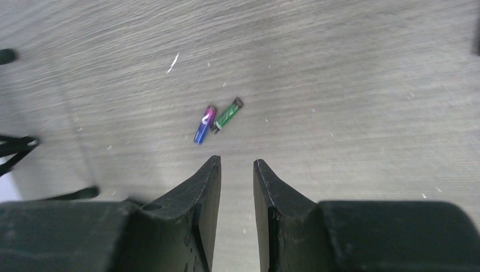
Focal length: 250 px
the pink-and-blue battery distance from fingertips	4.3 inches
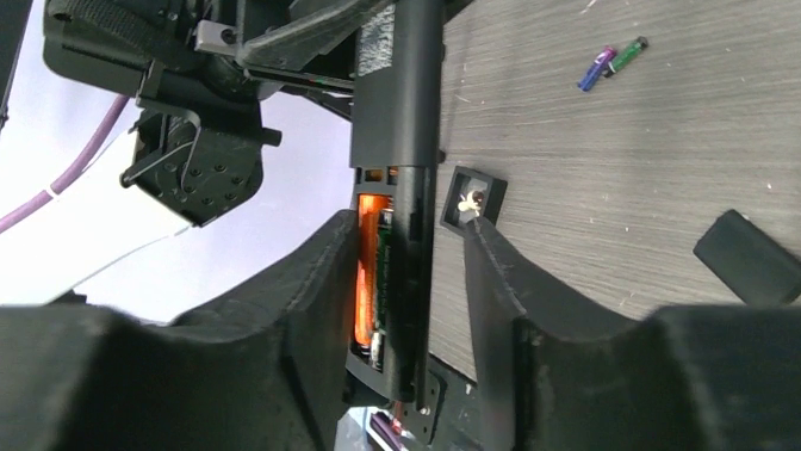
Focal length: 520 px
the green battery at (640, 44) distance from fingertips	13.4 inches
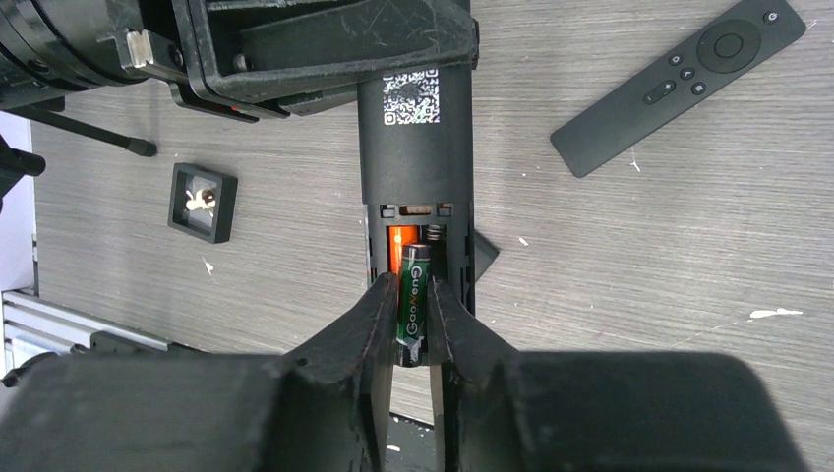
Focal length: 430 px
the remote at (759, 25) distance from fingertips	10.8 inches
